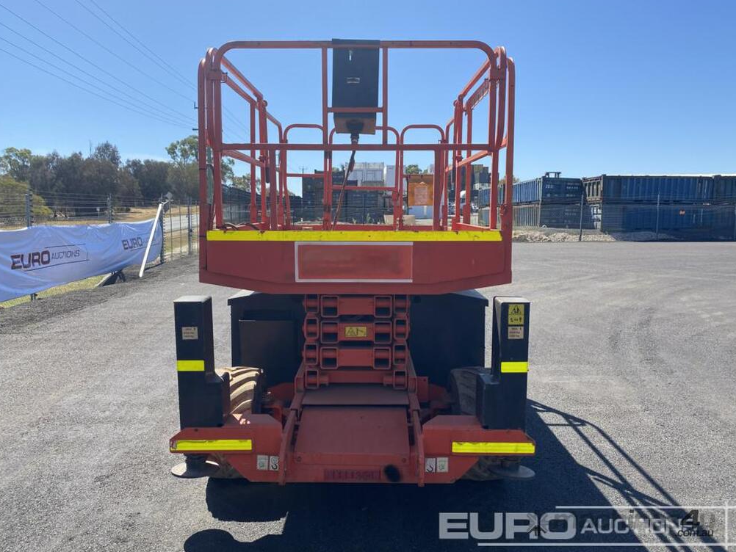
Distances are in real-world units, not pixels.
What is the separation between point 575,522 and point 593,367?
391 centimetres

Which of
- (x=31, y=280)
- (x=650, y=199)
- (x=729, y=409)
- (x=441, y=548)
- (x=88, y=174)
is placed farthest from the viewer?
(x=88, y=174)

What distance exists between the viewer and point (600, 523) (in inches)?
141

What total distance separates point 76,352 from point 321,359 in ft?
17.6

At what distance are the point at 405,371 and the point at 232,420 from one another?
1.27m

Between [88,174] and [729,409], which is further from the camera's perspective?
[88,174]

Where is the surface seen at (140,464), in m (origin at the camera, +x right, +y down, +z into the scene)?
(-1.84, 1.53, 4.29)

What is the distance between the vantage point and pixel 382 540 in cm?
333

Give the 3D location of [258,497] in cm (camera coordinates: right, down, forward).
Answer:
(-80, 161, 385)

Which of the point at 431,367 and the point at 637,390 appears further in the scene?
the point at 637,390

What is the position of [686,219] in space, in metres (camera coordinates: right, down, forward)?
(20.32, -3.63, 33.78)

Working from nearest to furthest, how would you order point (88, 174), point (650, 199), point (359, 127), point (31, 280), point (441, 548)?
point (441, 548)
point (359, 127)
point (31, 280)
point (650, 199)
point (88, 174)

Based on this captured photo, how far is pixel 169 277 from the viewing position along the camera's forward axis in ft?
52.1

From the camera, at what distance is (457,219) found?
187 inches

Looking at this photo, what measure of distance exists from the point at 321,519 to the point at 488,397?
1.41 metres

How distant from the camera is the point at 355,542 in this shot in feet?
10.8

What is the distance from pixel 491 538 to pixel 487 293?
9.48 m

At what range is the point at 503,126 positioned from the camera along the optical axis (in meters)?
3.46

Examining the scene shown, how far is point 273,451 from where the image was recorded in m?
3.32

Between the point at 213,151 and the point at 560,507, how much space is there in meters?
3.46

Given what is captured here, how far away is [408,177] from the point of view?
557 cm

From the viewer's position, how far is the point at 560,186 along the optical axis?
34.4m

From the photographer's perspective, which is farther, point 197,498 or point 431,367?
point 431,367
